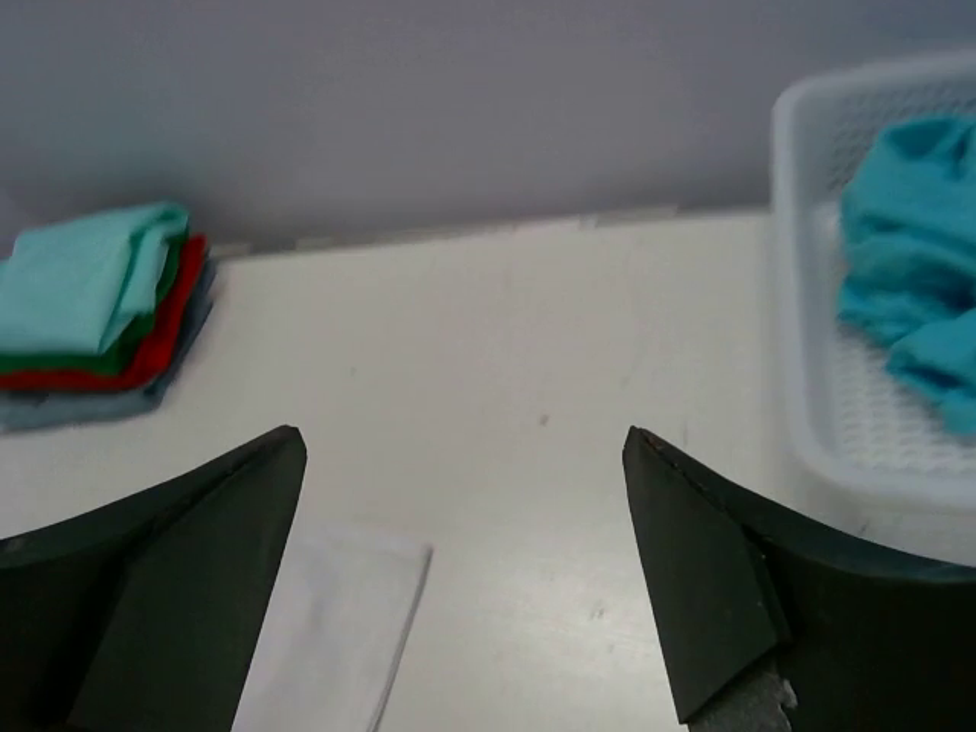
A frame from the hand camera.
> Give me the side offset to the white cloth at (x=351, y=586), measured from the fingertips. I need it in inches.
4.0 inches to the left
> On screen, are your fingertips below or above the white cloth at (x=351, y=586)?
above
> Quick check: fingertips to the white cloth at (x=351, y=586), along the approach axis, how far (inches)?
roughly 3.3 inches
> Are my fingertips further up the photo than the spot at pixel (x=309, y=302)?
no
